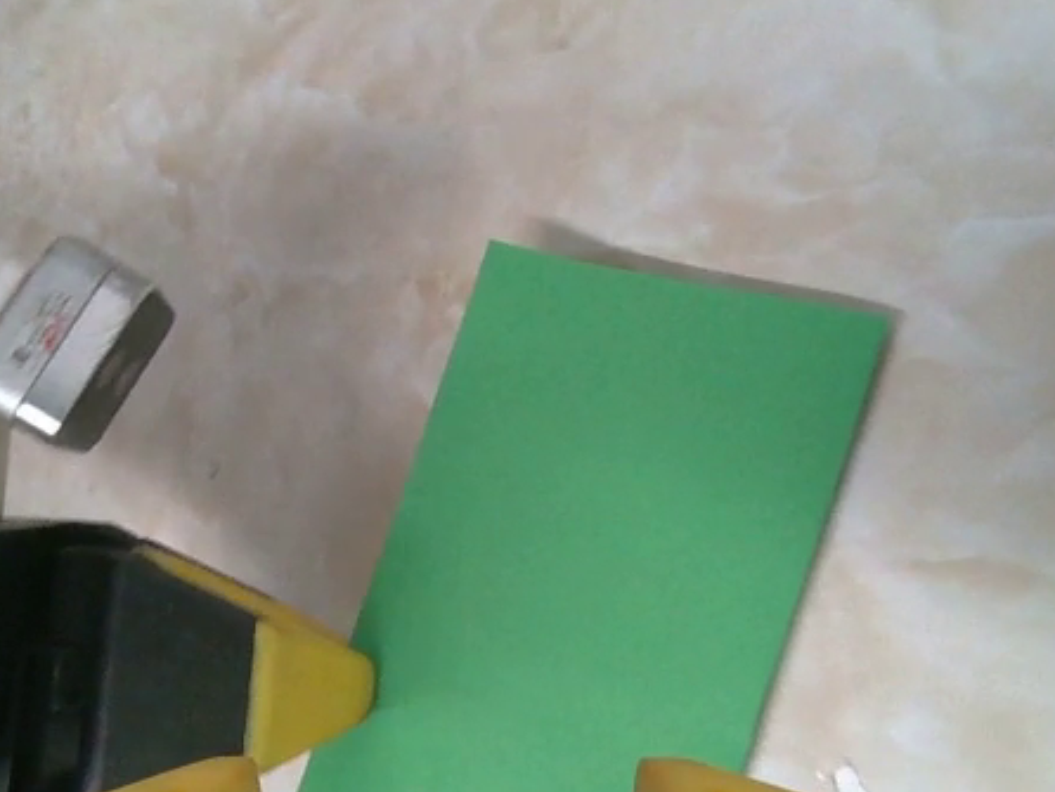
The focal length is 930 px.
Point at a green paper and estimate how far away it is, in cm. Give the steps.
Position in the image: (609, 528)
Edges: (371, 585), (758, 719)
Size in the image = sqrt((758 - 371)^2 + (719 - 585)^2) = 410 px
Physical size: about 9.7 cm
Distance from the camera = focal length * physical size / size in the image = 930 * 9.7 / 410 = 22.0 cm
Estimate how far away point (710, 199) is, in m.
0.22
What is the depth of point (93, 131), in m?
0.45
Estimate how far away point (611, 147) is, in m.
0.24
